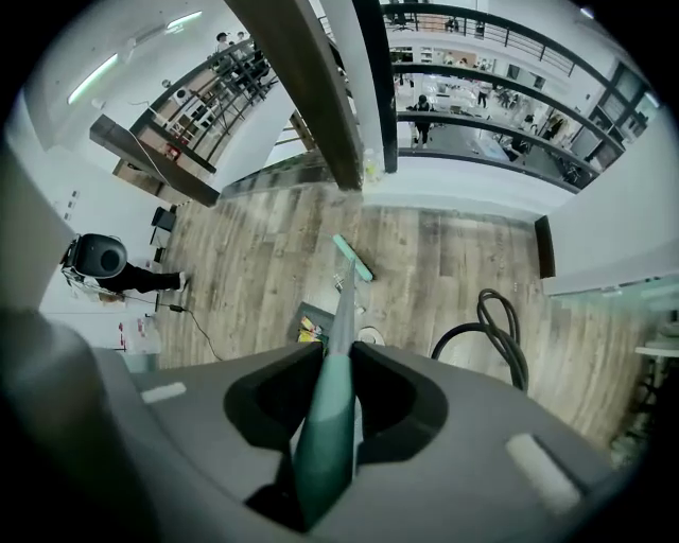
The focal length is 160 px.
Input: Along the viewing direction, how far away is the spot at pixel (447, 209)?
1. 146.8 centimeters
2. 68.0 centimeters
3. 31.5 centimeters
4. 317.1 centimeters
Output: 2.
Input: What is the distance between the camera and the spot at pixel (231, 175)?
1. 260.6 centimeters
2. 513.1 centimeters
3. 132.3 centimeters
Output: 3.
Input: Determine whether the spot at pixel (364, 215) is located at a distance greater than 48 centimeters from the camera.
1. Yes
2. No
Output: 1.
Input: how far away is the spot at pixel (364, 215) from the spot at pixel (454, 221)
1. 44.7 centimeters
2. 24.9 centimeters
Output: 1.
